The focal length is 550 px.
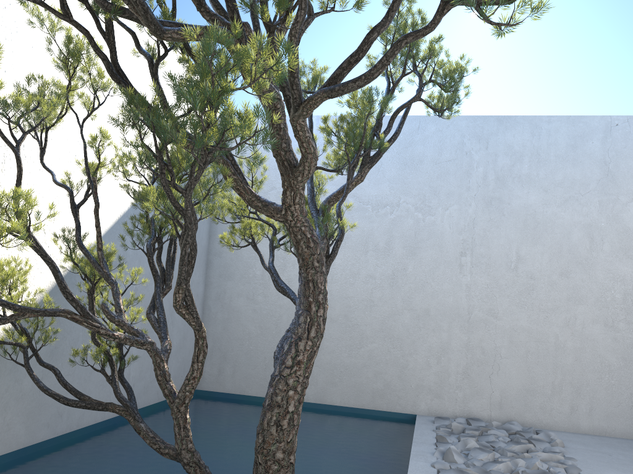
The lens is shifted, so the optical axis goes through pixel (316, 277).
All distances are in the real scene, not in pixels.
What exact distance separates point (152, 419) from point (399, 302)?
7.71 feet

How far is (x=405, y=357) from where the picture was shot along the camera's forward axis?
4990mm

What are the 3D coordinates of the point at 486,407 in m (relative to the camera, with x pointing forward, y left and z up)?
(4.82, -1.50, -1.16)

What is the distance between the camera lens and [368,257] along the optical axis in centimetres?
511

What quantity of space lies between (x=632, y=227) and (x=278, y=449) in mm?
3969

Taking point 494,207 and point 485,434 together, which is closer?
point 485,434

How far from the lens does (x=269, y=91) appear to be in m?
2.02

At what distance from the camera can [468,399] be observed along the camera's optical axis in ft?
15.9

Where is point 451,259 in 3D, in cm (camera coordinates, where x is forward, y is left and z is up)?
(495, -122, 16)

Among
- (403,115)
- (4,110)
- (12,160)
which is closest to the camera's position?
(4,110)

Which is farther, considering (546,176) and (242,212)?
(546,176)

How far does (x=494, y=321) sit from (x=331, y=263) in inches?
115

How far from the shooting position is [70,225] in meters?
3.39

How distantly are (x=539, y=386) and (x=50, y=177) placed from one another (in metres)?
4.11

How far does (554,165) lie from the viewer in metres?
4.82

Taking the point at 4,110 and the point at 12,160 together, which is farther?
the point at 12,160

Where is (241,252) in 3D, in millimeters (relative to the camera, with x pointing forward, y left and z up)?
(5382, 739, 241)

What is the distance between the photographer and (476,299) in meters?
4.89

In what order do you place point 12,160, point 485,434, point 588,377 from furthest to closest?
point 588,377
point 485,434
point 12,160

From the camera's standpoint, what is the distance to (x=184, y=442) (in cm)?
224

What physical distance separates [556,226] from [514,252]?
425 millimetres

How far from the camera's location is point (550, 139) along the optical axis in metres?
4.84

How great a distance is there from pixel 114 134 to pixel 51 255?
1.03 meters
